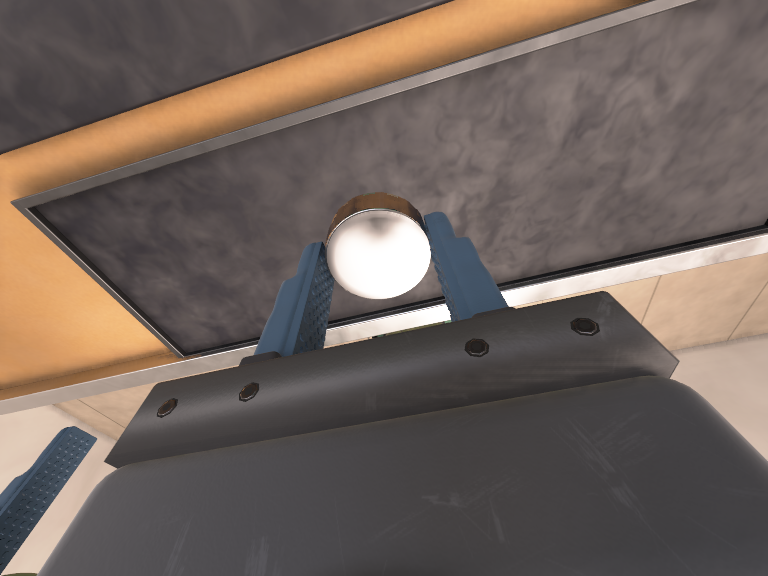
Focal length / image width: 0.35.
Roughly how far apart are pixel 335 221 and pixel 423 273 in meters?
0.050

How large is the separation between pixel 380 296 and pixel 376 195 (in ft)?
0.170

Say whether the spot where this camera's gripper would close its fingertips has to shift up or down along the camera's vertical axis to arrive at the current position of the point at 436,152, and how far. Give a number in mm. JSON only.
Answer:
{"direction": "up", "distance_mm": 137}

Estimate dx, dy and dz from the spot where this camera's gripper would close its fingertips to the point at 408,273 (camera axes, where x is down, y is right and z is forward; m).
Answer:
(0.015, 0.016, -0.003)

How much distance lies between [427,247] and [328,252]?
1.86 inches

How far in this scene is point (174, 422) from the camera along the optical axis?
6.4cm

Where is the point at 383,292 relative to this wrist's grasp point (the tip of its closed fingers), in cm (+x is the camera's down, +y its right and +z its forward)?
(2.5, 0.3, 0.4)

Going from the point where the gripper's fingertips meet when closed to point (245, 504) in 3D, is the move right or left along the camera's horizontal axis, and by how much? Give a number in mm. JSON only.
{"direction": "left", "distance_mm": 18}

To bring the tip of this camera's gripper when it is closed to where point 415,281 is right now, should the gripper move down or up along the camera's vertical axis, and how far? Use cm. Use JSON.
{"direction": "down", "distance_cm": 1.9}

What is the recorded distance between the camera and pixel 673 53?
29.7 cm

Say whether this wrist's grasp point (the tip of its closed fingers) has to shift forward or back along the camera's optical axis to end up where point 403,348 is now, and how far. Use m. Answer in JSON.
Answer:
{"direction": "back", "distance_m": 0.087}

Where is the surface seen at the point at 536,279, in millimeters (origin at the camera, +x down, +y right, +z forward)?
(-13, 236, 455)

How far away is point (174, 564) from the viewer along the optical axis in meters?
0.043

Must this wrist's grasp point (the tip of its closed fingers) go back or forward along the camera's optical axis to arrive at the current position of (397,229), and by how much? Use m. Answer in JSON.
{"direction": "back", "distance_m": 0.018}

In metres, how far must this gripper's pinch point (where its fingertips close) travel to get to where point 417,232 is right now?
0.025

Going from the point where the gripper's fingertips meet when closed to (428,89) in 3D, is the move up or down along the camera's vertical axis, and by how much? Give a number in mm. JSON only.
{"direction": "up", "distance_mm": 185}

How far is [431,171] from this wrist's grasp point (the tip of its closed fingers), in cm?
24.6

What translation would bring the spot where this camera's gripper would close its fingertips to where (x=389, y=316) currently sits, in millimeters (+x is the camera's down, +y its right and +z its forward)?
(68, 12, 325)

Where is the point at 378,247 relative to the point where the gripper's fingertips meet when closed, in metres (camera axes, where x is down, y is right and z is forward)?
(0.003, 0.001, -0.012)

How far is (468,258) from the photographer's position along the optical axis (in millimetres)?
105
